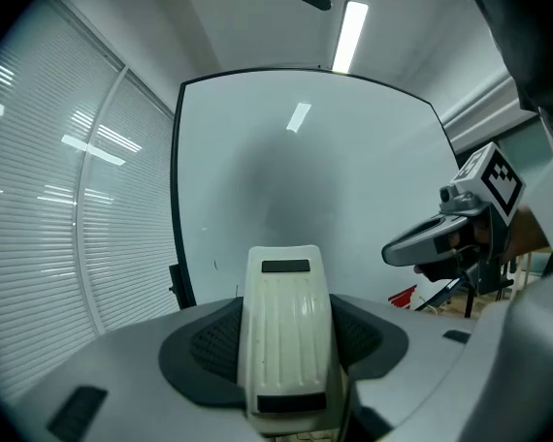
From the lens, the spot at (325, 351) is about 6 cm away.
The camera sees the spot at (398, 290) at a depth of 33 cm.
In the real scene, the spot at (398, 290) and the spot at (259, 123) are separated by 63 cm, point to point.
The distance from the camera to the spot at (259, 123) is 37 cm.
